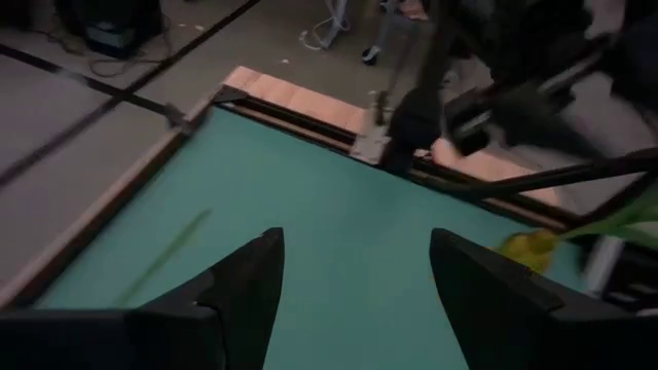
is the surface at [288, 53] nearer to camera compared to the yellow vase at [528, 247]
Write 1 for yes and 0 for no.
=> 0
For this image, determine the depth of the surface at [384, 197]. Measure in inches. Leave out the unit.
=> 23.1
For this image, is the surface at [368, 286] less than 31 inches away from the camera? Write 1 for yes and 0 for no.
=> 1
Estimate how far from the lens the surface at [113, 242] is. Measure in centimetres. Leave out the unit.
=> 44.8
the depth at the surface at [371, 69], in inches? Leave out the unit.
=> 100.9
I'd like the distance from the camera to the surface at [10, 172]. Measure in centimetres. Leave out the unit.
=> 144.3
